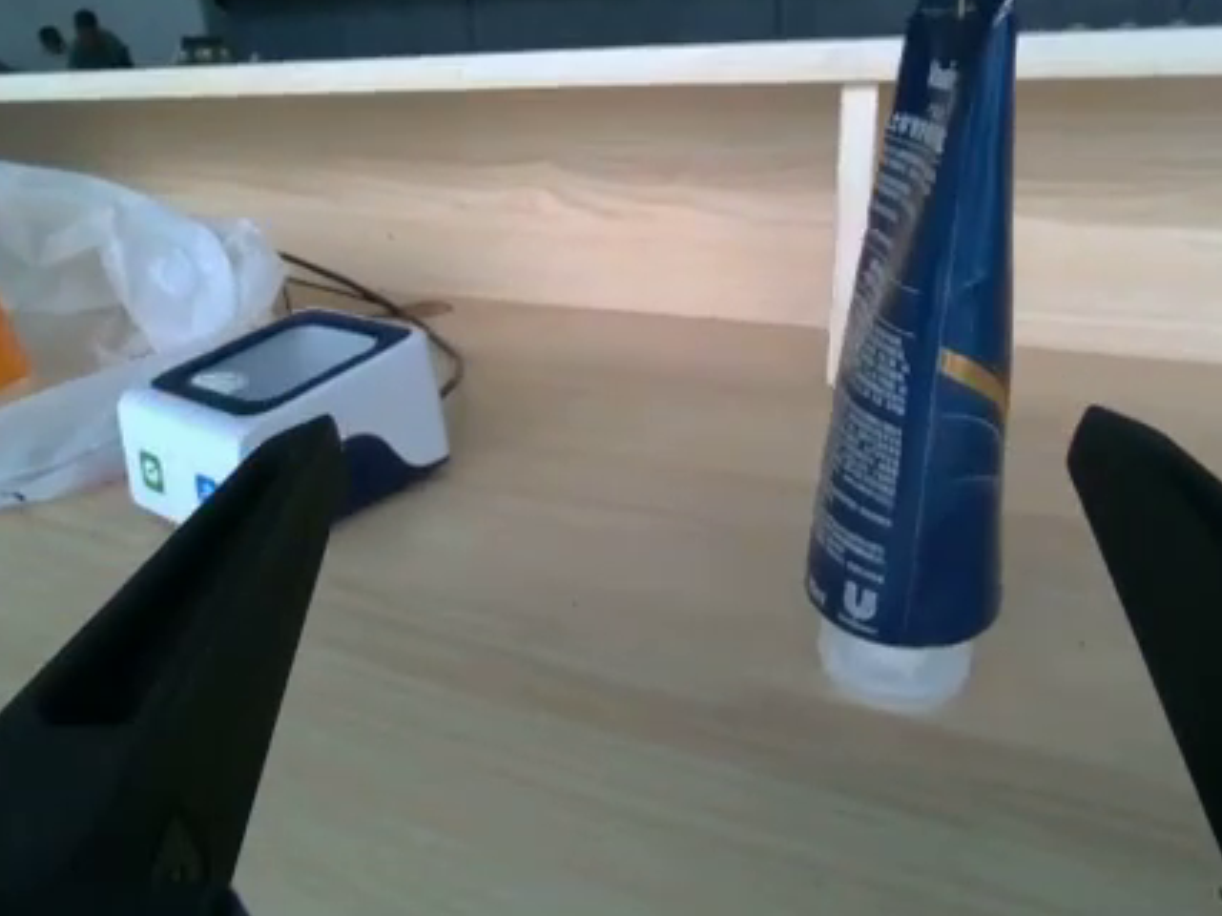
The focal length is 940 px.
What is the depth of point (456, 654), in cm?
31.4
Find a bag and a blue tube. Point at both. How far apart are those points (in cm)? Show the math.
Bag: pixel (130, 281), depth ≈ 59.9 cm
Blue tube: pixel (914, 456), depth ≈ 22.9 cm
Difference in the image plane ≈ 41.2 cm
Depth difference = 59.9 - 22.9 = 37.0 cm
Distance = √(difference in the image plane² + depth difference²) = √(41.2² + 37.0²) = 55.4 cm
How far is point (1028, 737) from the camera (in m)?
0.261
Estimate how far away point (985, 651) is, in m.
0.296
